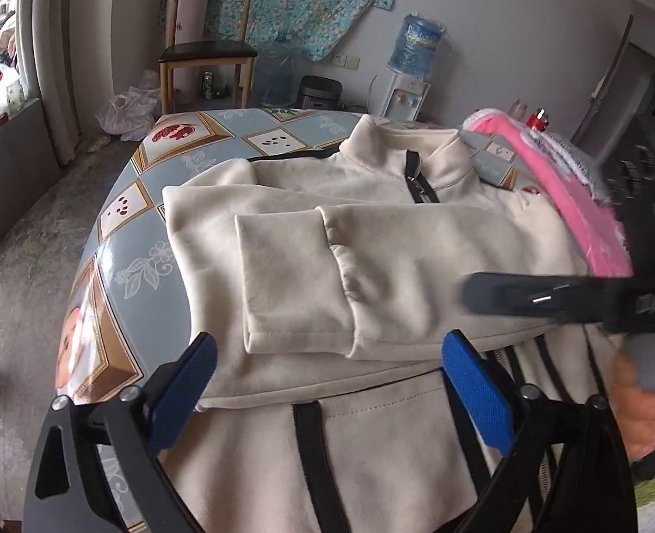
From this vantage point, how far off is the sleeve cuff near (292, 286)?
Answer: The camera is 17.8 centimeters from the sleeve cuff near (292, 286).
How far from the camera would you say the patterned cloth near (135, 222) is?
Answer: Close to 21.5 centimeters.
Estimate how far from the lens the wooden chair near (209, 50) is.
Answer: Estimated at 82.4 centimeters.
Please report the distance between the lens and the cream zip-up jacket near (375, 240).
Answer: Looks like 21.7 centimeters.
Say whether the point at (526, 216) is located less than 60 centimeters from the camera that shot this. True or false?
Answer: True.
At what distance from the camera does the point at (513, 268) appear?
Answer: Close to 23.9 centimeters.
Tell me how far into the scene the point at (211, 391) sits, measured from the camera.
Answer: I'd say 13.3 centimeters.
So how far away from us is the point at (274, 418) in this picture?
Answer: 14.4 centimeters, roughly.
